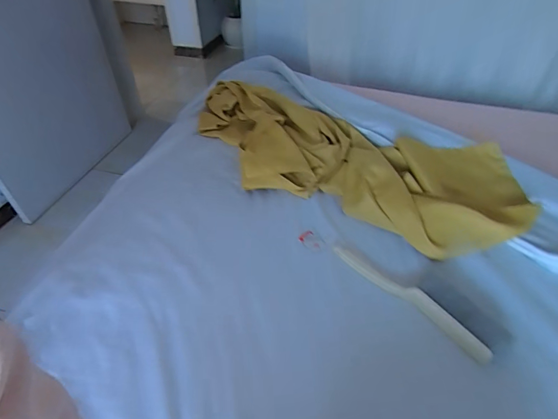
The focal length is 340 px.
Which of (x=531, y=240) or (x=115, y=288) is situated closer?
(x=115, y=288)

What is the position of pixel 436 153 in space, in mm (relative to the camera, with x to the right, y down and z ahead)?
(375, -134, 817)

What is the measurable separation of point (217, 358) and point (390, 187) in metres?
0.460

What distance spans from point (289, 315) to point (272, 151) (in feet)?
1.199

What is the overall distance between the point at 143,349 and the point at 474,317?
0.518 metres

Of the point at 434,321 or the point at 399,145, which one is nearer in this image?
the point at 434,321

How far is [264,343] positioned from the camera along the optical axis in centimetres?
53.2

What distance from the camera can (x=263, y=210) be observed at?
0.730m

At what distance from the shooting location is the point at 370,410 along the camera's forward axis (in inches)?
18.81

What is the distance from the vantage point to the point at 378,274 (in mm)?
609

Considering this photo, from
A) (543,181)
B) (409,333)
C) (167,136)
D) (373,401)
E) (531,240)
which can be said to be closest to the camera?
(373,401)

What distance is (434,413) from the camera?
0.469m

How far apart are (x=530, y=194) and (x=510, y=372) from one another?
16.41 inches

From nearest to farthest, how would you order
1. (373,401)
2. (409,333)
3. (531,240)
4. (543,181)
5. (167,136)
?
(373,401), (409,333), (531,240), (543,181), (167,136)

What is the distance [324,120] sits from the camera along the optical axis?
3.051ft

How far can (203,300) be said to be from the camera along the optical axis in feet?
1.896

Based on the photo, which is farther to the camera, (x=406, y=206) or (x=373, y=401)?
(x=406, y=206)

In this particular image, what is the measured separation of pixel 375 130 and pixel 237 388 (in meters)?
0.729

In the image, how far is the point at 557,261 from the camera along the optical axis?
61.8 centimetres

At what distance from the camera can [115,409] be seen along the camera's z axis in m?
0.459

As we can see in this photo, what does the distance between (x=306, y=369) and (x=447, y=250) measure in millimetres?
338

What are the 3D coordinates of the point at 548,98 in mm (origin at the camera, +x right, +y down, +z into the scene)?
(1028, -423, 1314)

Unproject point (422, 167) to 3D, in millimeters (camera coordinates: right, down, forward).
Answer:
(330, -97, 790)
